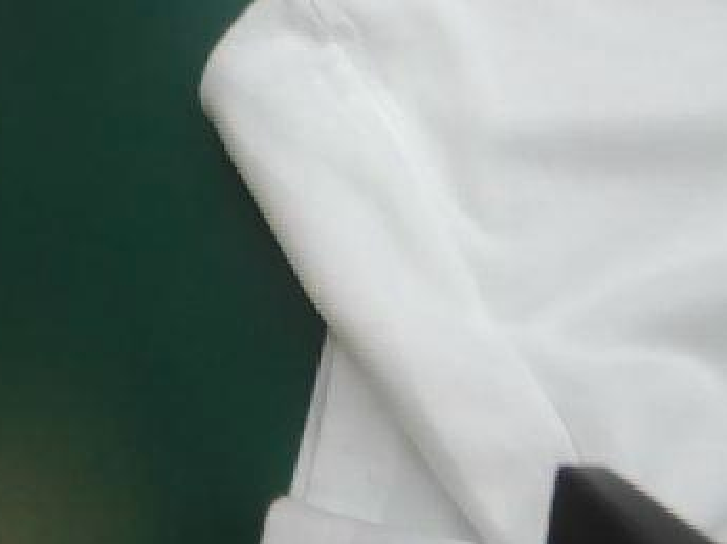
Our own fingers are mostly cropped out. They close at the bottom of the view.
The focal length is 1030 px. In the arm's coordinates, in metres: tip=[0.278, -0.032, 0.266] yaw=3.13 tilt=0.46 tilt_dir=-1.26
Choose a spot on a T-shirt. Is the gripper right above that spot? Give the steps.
T-shirt: pixel (556, 99)
Going straight down, the gripper lands at: (336, 418)
Offset right in the image ~ 0.067 m
Offset up in the image ~ 0.092 m
Image right, in the arm's axes = (cos(yaw), sin(yaw)) = (cos(3.13), sin(3.13)) = (-1.000, 0.012)
Image up, in the arm's axes = (-sin(yaw), cos(yaw)) = (-0.012, -1.000)
Move = offset right * image right + offset up * image up = 0.067 * (-1.000, 0.012) + 0.092 * (-0.012, -1.000) = (-0.068, -0.091) m
Goal = tip + move = (0.278, -0.032) + (-0.068, -0.091) = (0.210, -0.123) m
Length of the move = sqrt((-0.068)**2 + (-0.091)**2) = 0.114 m
Lined up (within 0.02 m)? 0.114 >= 0.02, so no
